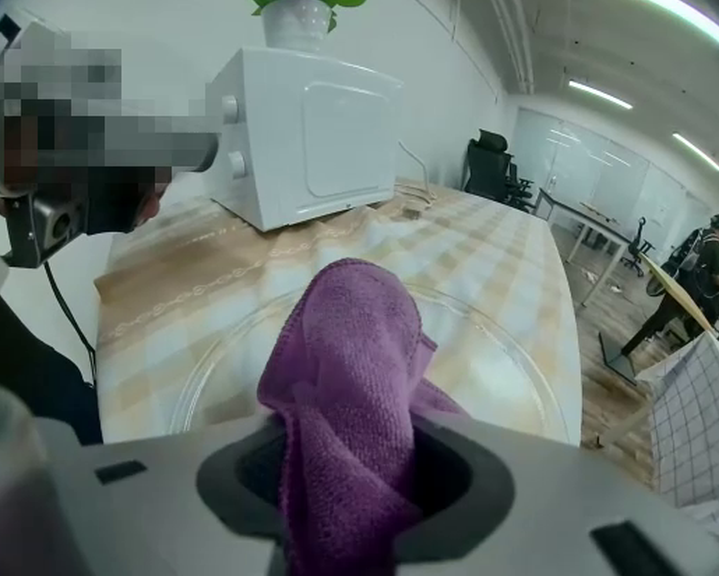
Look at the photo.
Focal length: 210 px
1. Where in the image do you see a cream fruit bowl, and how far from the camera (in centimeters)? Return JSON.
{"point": null, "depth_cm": null}
